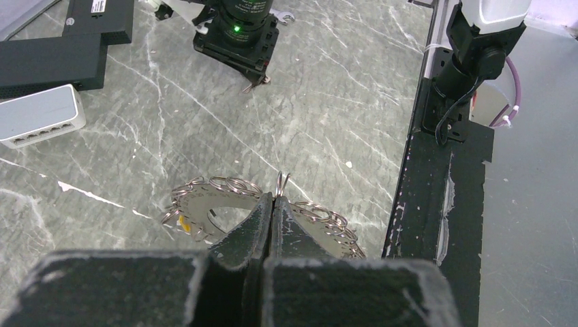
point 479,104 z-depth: 19 inches.
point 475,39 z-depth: 14 inches.
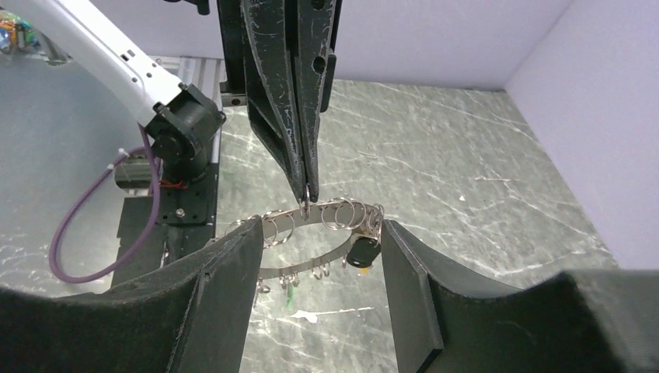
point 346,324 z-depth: 18 inches.
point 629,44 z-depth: 24 inches.
